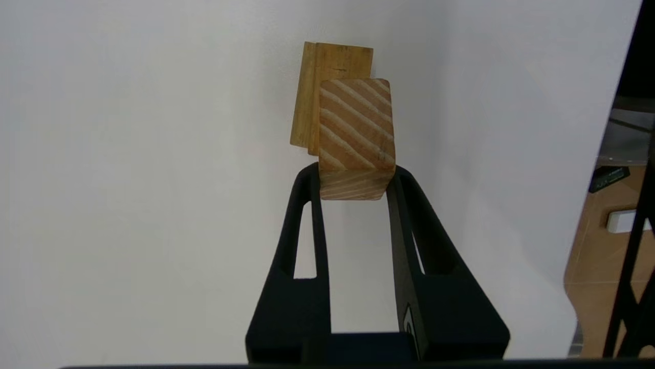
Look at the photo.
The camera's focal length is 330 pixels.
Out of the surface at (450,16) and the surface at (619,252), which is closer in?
The surface at (450,16).
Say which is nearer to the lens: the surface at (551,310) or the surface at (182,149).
The surface at (182,149).
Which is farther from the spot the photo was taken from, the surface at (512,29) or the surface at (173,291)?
The surface at (173,291).
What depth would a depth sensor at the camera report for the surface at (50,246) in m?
0.27 meters.
